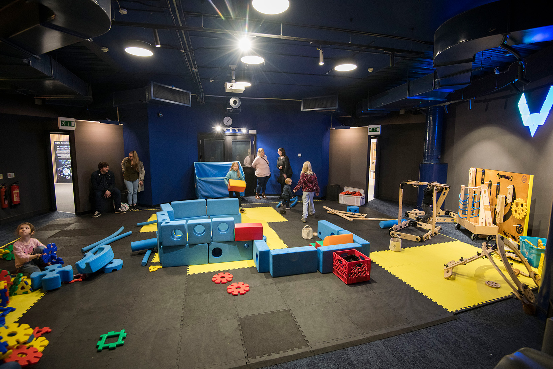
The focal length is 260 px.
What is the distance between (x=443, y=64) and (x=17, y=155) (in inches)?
438

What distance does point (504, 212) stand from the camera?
604 centimetres

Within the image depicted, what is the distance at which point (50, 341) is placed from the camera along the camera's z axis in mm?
2865

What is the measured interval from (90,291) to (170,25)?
436 cm

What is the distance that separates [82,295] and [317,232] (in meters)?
4.71

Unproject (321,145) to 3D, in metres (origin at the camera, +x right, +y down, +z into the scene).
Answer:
(1.84, -1.62, 10.68)

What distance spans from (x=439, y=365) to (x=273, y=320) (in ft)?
5.83

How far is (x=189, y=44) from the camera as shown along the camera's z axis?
5066 millimetres

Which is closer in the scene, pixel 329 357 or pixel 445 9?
pixel 329 357

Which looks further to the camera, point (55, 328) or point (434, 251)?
point (434, 251)

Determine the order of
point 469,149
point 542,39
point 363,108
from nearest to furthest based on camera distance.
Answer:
point 542,39
point 469,149
point 363,108

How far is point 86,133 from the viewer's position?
26.6 feet

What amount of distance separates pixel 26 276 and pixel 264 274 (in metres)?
3.71

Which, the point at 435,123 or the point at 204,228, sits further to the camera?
the point at 435,123

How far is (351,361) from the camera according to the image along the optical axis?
8.58 feet

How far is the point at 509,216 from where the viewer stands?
5.93 metres

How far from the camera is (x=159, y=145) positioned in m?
9.05

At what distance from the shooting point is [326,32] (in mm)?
4883

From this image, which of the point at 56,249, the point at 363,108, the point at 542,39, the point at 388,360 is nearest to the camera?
the point at 388,360

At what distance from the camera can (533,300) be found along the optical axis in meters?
3.48

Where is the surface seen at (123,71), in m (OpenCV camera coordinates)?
(-4.08, -3.01, 6.91)

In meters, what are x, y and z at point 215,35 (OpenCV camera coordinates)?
(-1.13, -2.79, 4.84)

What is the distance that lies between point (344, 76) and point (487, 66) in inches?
136
